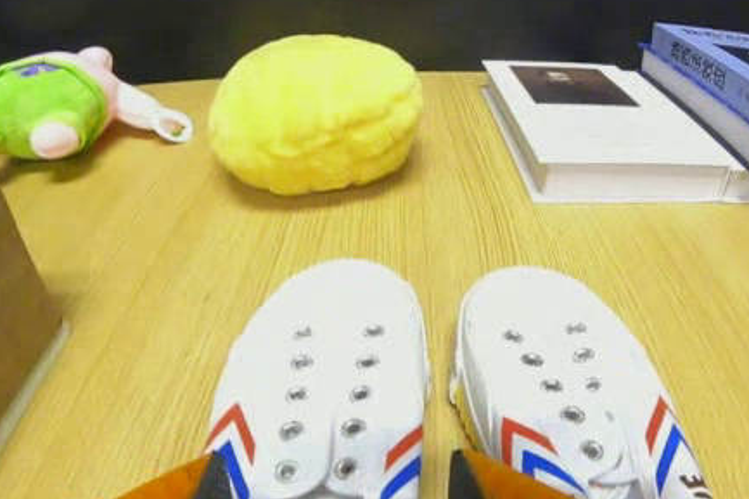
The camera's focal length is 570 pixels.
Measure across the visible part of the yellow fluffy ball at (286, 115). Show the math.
Physical size ≈ 14.7 cm
Opposite edges: (210, 115), (417, 115)
Size in pixels = 417 − 210 = 207 px
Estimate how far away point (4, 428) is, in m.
0.236
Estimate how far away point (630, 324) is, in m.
0.277
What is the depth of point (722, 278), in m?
0.296
